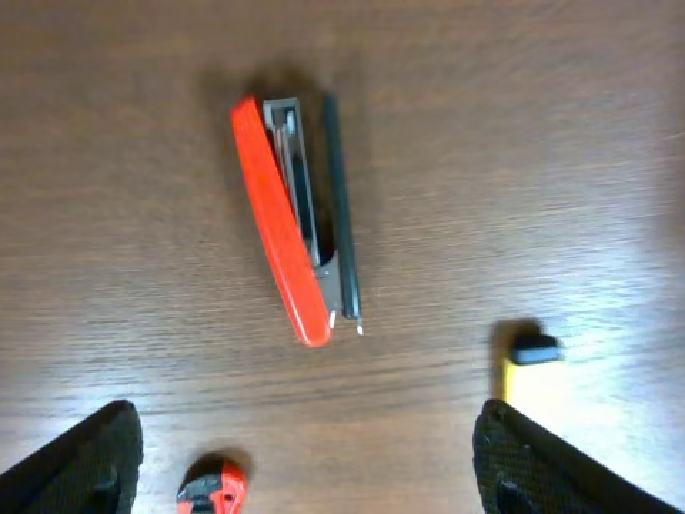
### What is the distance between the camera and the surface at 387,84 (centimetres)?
Approximately 18.6 cm.

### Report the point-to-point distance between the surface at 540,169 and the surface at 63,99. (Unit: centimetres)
Approximately 19.9 cm.

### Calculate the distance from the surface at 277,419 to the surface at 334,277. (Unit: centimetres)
Approximately 9.2 cm.

